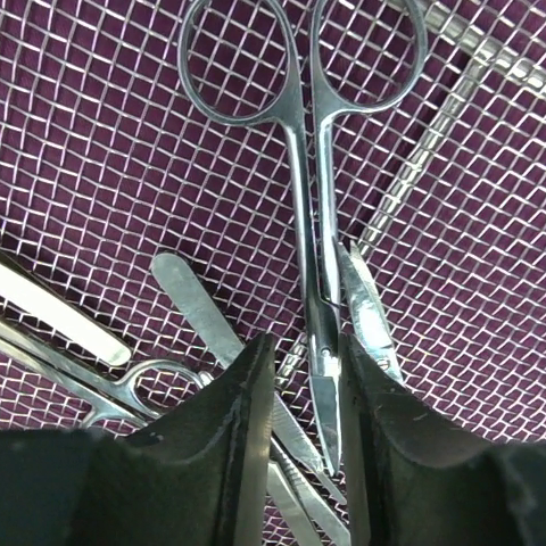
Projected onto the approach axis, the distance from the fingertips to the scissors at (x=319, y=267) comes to 1.0 cm.
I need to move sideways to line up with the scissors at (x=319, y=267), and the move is 0.4 cm right.
